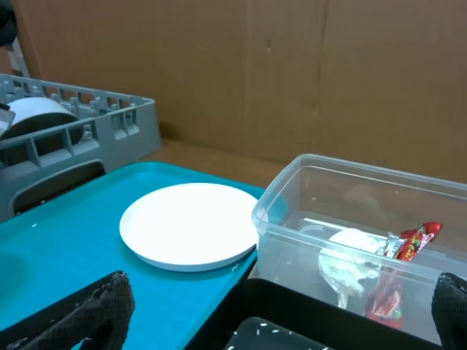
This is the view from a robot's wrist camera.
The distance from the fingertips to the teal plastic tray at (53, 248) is 0.391 m.
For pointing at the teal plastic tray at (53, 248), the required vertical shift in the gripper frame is down.
